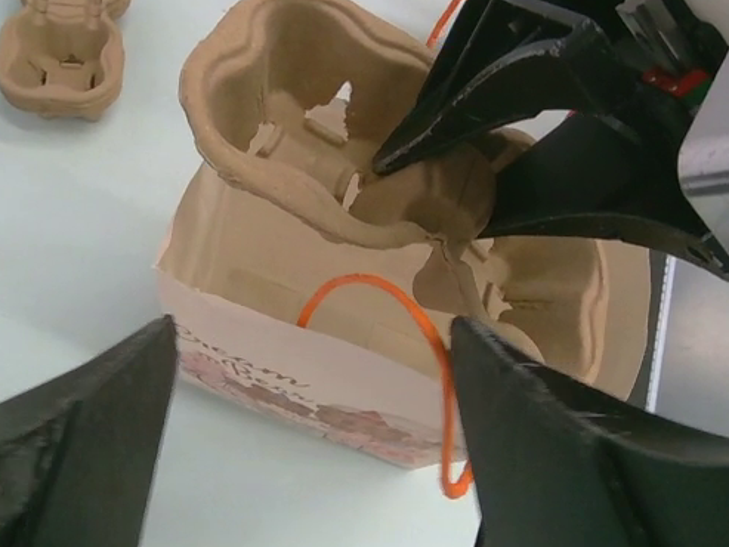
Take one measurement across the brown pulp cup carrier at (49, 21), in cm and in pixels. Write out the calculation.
Actual span ≈ 9.5 cm
Edges: (10, 17), (118, 28)
Span in the image = √((118 − 10)² + (28 − 17)²) = 109 px
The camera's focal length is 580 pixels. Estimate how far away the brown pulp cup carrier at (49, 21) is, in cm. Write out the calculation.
Depth = focal length × actual span ÷ span in the image = 580 × 9.5 ÷ 109 = 50.6 cm
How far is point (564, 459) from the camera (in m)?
0.080
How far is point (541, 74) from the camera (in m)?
0.153
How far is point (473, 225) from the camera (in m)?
0.214
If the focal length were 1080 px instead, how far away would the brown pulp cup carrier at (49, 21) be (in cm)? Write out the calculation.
Depth = focal length × actual span ÷ span in the image = 1080 × 9.5 ÷ 109 = 94.1 cm
